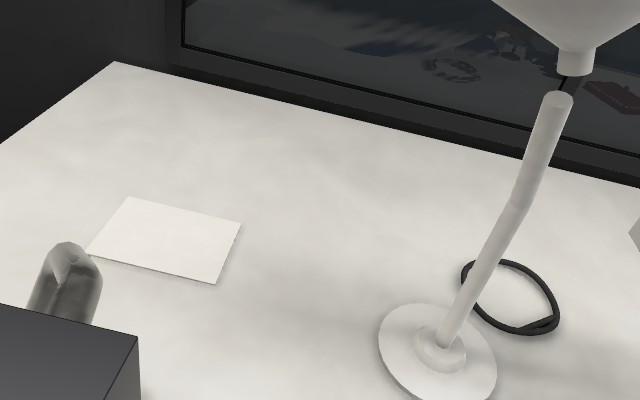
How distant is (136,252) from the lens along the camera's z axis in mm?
1107

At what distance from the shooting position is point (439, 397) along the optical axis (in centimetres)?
95.2

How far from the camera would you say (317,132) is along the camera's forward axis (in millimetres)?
1719

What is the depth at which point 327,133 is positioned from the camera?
1727 mm

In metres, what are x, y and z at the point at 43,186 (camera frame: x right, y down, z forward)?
(-0.695, -0.034, 1.228)

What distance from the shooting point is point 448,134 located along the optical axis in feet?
6.139

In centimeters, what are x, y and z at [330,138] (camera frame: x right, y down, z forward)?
(3.7, -21.4, 170.3)

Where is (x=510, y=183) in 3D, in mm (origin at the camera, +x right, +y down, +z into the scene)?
(662, -57, 1698)

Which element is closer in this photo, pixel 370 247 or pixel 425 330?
pixel 425 330

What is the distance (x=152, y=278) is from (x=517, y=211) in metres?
0.753

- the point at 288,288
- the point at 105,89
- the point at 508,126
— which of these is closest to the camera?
the point at 288,288

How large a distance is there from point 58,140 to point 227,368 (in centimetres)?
88.2

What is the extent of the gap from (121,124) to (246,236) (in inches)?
24.21

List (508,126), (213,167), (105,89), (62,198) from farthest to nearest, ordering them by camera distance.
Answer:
(508,126), (105,89), (213,167), (62,198)

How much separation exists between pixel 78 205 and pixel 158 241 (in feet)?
0.772

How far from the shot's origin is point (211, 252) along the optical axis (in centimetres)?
115.2

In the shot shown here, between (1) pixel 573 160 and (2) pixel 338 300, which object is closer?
(2) pixel 338 300

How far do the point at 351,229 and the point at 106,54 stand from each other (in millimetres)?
1234

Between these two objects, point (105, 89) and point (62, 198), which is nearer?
point (62, 198)

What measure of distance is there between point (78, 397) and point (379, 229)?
1.058 m

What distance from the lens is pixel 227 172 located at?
4.682ft

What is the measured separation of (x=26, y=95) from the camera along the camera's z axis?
2.032 meters

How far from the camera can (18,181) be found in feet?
4.020
